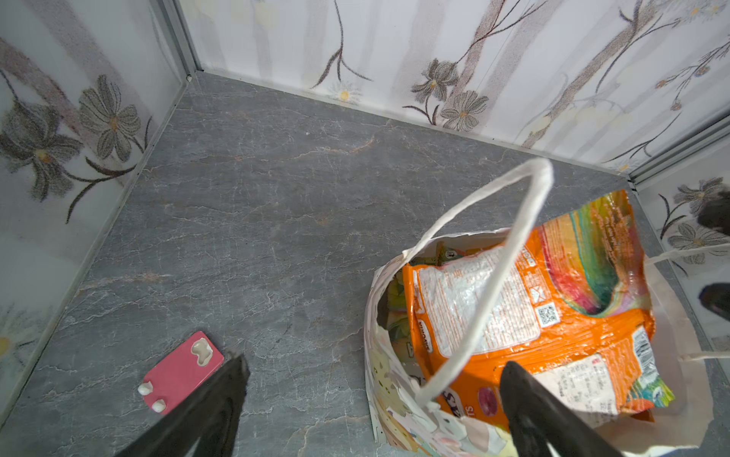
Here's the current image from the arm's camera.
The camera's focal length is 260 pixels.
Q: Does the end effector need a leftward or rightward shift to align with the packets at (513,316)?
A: Right
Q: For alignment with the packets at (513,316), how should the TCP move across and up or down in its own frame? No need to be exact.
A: Right by 9 cm, down by 3 cm
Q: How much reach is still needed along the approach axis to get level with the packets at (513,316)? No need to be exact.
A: 5 cm
